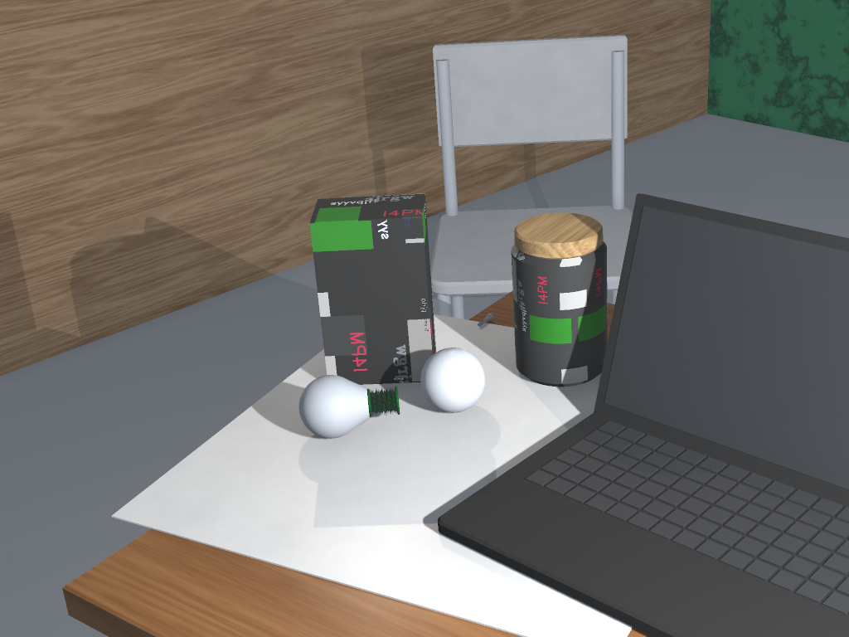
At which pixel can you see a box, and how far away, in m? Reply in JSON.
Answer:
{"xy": [374, 287], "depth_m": 1.107}

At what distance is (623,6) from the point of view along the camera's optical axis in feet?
14.816

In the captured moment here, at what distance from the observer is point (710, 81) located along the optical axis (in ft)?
16.290

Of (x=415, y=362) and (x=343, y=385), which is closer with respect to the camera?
(x=343, y=385)

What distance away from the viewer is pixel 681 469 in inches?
37.84

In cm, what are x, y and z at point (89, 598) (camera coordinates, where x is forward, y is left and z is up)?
(88.8, 23.9, -20.0)

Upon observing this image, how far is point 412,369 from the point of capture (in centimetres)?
114.0

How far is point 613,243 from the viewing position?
2.641m

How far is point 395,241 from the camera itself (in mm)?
1087

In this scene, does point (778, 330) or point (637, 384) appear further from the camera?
point (637, 384)

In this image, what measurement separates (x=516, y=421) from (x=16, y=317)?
250.3 cm

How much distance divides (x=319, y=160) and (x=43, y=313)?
0.966 metres

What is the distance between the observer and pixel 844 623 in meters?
0.789

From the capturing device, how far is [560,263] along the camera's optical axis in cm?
106.5

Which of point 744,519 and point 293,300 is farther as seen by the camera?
point 293,300

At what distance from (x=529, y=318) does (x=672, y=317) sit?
14.6cm

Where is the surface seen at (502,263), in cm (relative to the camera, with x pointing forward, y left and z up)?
(258.4, -16.3, 11.5)

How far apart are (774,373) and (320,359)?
1.475 ft

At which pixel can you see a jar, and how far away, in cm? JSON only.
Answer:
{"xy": [560, 299], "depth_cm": 107.7}
